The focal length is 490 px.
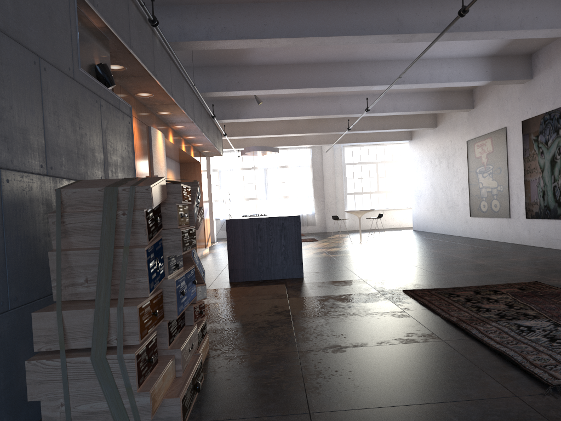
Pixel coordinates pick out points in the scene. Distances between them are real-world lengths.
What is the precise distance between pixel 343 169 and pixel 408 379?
18.9 meters

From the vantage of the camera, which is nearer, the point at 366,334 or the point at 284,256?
the point at 366,334

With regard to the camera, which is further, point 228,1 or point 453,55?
point 453,55

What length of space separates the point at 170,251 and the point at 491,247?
9.17 meters

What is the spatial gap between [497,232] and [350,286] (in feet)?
23.0

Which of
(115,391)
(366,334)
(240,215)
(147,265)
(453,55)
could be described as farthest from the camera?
(240,215)

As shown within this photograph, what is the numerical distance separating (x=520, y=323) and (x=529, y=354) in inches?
33.3

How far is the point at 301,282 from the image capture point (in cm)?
703

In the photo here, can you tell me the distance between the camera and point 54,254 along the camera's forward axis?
7.69 ft

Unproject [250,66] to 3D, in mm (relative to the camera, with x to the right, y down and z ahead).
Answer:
(-1019, -3084, 9656)

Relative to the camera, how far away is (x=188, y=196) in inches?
121

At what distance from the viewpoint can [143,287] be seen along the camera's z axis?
2389mm

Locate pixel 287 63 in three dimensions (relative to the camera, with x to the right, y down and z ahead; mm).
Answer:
(-268, -3139, 9689)

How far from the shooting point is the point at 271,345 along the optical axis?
381 centimetres

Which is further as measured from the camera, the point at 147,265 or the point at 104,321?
the point at 147,265

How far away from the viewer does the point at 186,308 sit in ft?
9.95

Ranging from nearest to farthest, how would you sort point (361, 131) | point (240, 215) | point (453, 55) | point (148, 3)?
point (148, 3), point (453, 55), point (361, 131), point (240, 215)

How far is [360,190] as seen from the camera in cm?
2164

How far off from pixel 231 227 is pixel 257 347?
3801 millimetres

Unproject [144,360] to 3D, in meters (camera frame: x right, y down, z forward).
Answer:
(-0.72, 0.64, 2.25)

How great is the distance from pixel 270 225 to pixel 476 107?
313 inches

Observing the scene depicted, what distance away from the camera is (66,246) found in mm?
2403

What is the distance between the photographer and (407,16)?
6.92m
